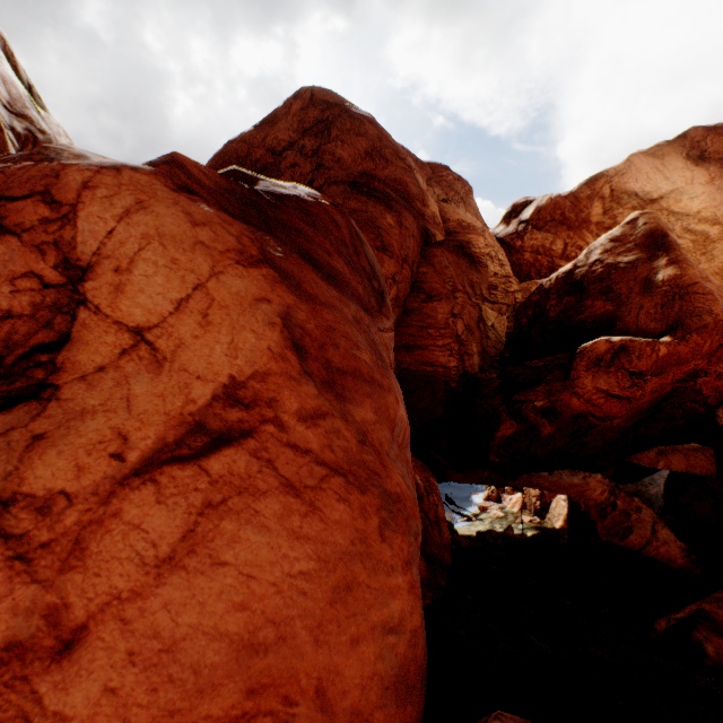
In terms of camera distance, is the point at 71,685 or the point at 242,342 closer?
the point at 71,685

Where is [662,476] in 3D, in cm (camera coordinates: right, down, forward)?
(3199, 1218, 3841)

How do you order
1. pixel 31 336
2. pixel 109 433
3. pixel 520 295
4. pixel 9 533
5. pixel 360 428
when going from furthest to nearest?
1. pixel 520 295
2. pixel 360 428
3. pixel 31 336
4. pixel 109 433
5. pixel 9 533

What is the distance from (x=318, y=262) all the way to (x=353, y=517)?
7.46m

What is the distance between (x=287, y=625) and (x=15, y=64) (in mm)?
25735

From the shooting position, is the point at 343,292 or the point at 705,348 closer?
the point at 343,292

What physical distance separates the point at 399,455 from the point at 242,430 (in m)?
4.62

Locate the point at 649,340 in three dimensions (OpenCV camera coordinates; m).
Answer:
(11.91, -0.87, 14.98)

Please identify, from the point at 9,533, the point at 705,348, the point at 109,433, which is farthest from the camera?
the point at 705,348

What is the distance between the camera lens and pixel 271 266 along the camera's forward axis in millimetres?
8719

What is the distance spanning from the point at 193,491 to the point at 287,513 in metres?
1.67

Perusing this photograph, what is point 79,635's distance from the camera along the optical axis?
4602 millimetres

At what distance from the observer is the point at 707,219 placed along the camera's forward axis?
85.4ft

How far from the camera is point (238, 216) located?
10.3 m

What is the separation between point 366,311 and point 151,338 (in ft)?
22.9

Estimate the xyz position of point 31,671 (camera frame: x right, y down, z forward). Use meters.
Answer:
(-3.95, 3.71, 4.32)

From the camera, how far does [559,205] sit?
1224 inches

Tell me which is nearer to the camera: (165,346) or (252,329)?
(165,346)

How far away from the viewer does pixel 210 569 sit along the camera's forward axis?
218 inches

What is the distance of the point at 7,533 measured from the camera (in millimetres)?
4699

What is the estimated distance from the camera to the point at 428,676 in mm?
9820

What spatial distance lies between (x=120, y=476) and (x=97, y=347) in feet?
8.31

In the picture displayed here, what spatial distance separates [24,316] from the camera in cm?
653
